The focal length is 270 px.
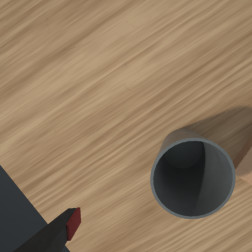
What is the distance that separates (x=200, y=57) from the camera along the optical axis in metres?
0.341

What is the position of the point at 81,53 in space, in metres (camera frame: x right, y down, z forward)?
(-0.056, -0.094, 0.359)

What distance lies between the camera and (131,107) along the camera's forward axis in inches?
14.33

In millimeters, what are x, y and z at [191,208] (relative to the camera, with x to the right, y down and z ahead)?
(69, 88, 276)

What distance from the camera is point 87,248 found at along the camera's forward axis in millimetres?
410

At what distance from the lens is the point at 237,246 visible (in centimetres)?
38.3

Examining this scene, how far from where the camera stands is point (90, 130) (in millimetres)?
377

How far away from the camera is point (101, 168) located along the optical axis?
1.262ft

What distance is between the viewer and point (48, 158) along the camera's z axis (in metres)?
0.391

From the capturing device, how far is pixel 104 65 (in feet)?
1.176

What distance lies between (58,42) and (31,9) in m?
0.050

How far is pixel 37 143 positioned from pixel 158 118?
169mm

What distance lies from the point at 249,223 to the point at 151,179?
0.215 meters

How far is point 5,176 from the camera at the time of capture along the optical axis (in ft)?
3.936

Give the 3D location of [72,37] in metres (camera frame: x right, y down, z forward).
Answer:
(-0.067, -0.114, 0.357)
